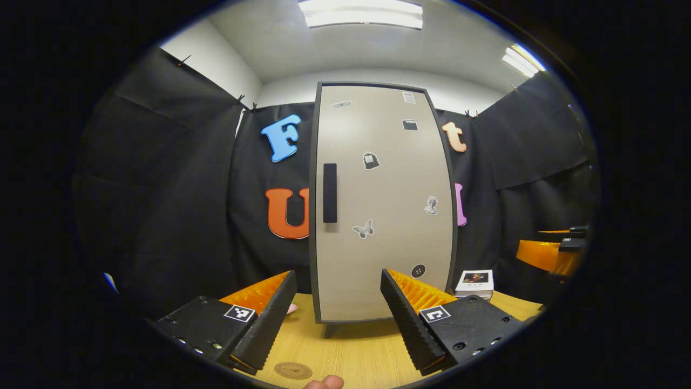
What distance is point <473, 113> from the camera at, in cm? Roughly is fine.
116
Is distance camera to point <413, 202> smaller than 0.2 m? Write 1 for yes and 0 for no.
0
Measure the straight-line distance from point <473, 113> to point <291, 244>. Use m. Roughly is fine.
2.02
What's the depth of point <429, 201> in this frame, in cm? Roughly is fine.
43
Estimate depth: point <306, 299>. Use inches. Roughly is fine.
30
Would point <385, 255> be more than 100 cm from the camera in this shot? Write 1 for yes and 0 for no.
0
